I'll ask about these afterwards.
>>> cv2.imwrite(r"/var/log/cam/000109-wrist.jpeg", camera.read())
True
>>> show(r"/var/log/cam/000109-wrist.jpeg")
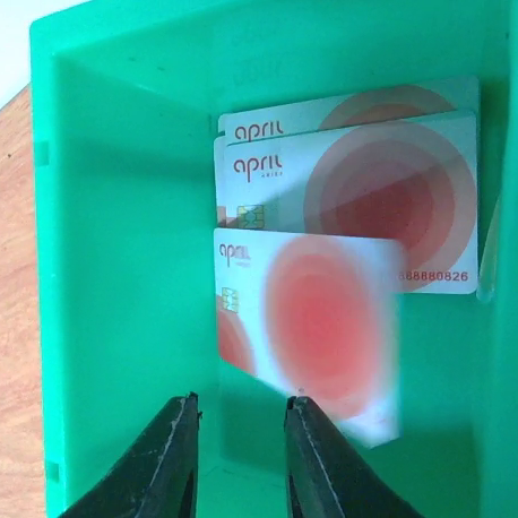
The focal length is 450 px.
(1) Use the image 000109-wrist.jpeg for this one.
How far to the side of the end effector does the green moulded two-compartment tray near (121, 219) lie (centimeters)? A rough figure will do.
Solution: left 4cm
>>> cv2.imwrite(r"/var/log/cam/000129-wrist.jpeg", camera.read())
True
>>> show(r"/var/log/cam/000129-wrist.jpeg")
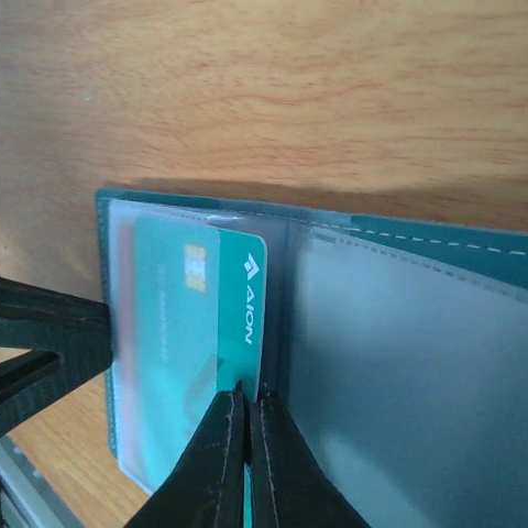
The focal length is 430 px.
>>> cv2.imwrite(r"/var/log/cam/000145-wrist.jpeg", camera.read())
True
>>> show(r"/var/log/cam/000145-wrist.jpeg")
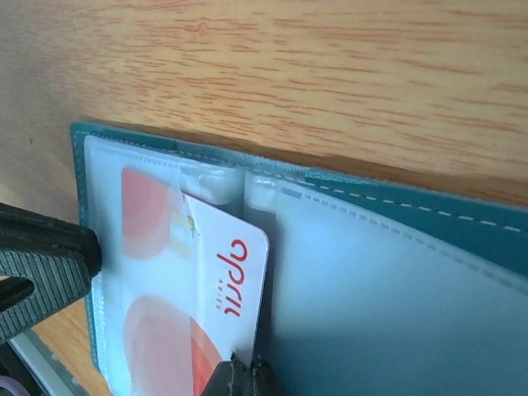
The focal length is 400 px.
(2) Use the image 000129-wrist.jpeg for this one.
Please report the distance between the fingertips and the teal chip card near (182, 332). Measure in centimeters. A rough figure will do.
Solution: approximately 3cm
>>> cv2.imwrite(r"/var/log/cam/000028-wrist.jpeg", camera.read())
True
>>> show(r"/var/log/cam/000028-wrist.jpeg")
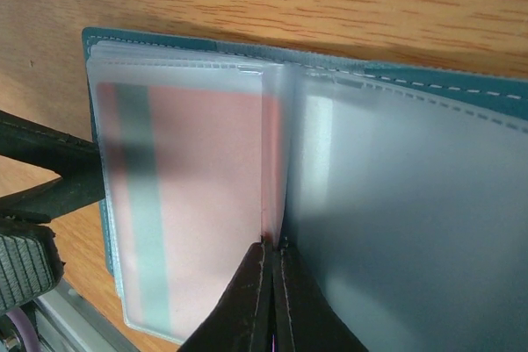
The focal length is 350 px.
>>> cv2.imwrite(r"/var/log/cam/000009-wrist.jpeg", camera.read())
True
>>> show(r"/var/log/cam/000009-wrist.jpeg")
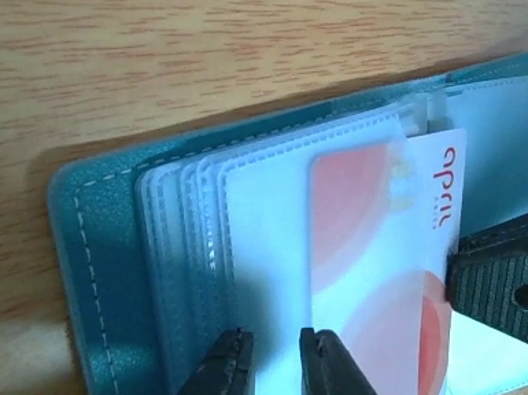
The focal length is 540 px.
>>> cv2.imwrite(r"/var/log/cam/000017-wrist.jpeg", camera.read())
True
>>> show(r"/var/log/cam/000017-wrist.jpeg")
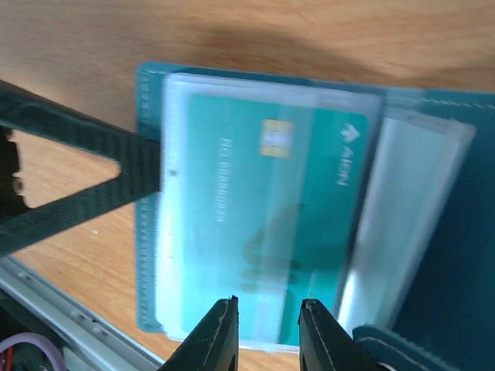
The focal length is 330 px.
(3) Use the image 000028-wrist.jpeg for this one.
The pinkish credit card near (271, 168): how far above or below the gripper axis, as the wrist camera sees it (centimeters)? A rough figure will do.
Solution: up 3cm
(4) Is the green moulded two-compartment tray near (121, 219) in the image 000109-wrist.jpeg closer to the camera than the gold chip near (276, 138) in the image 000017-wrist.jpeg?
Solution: no
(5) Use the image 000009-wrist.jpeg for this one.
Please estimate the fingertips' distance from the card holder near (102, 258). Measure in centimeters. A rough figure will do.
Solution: approximately 4cm
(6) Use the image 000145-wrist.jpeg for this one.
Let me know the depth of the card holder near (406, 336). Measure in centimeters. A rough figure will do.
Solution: approximately 7cm
